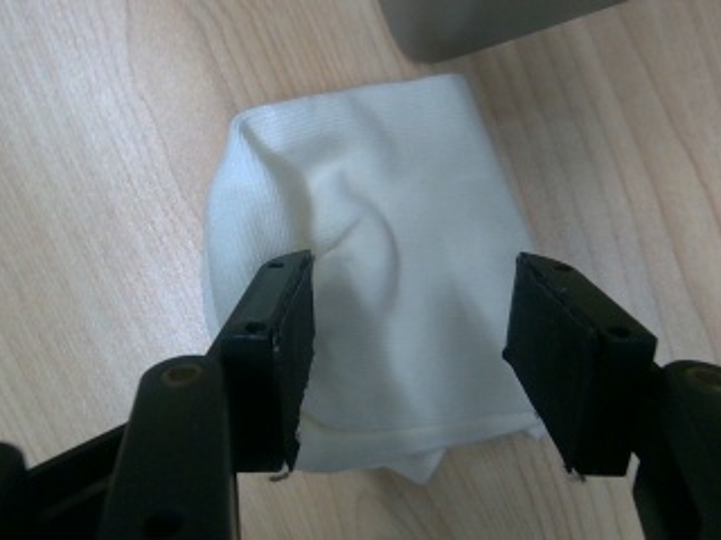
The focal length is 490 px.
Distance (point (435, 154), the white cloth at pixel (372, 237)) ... 25 mm
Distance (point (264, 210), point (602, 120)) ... 101 mm
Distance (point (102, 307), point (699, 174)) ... 174 mm
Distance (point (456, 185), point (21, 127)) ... 113 mm
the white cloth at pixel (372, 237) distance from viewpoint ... 105 mm
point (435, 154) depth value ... 111 mm
